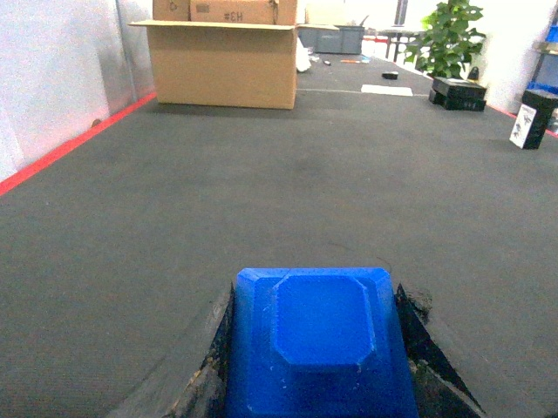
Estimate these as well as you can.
Input: the camera and the dark bench seen at (262, 192) less than 36 cm apart?
Output: No
Input: Is distance camera to point (405, 394) smaller than 4 cm?
Output: No
Input: Give the depth of point (139, 110) relative to the camera. Give it in cm. Use a full sentence.
Output: Point (139, 110) is at a depth of 111.9 cm.
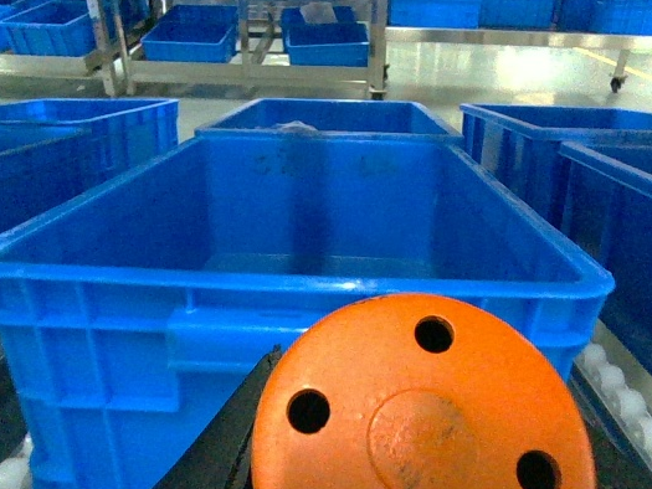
Input: the camera and point (520, 412) less than 14 cm apart?
Output: Yes
Input: Is distance camera to the orange cap seen at (424, 432) smaller than 4 cm?
Output: No
Input: Give the depth of point (19, 459) relative to the camera. Give it in cm. Use a full sentence.
Output: Point (19, 459) is at a depth of 34.2 cm.
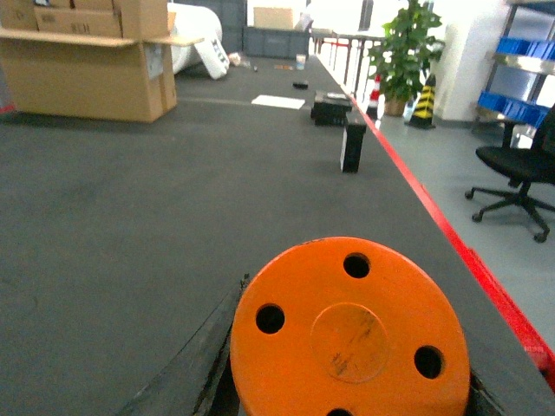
Input: the camera and the orange cap seen at (348, 334) less than 5 cm apart?
Output: No
Input: Is distance camera to point (280, 170) smaller than 50 cm?
Output: No
Input: Give the depth of point (152, 38) relative to the camera. Give it in cm. Use a full sentence.
Output: Point (152, 38) is at a depth of 107.5 cm.
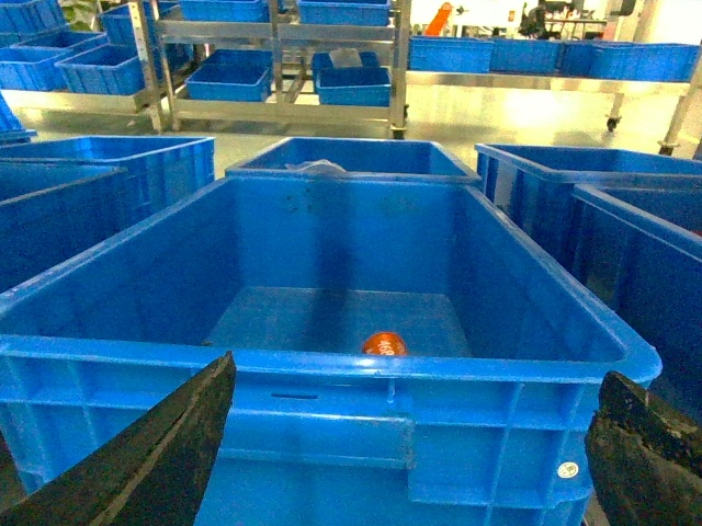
Input: the camera and the small glossy orange cap seen at (383, 344) less than 100 cm apart?
Output: Yes
Input: Is distance camera to point (291, 450) smaller than 9 cm?
Output: No
Input: Give the depth of point (166, 358) relative to the camera. Give it in cm. Use a full sentence.
Output: Point (166, 358) is at a depth of 17.9 cm.
